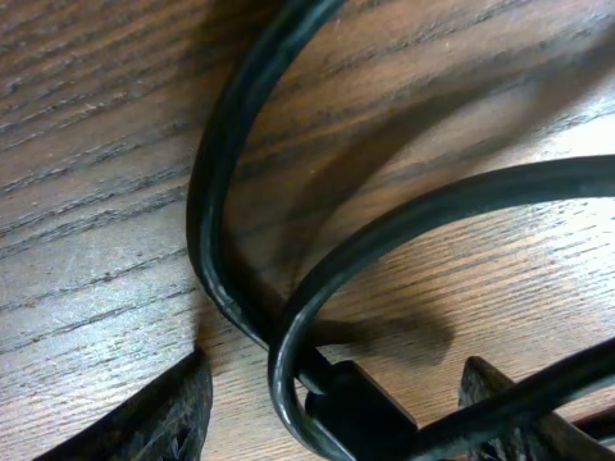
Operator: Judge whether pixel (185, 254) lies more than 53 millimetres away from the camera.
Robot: yes
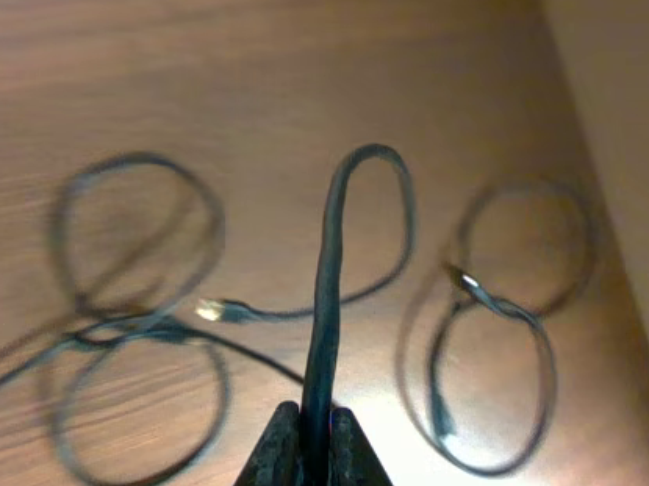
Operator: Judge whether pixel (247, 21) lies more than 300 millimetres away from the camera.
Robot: yes
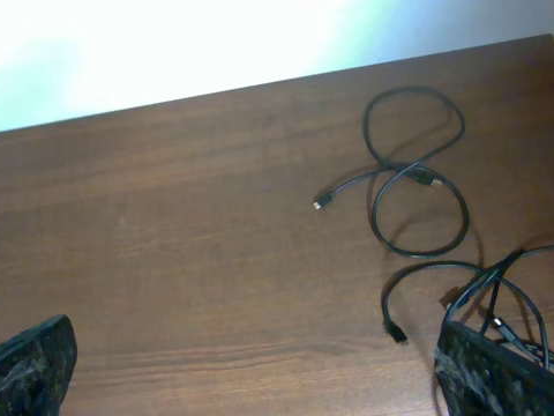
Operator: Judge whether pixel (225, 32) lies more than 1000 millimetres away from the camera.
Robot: no
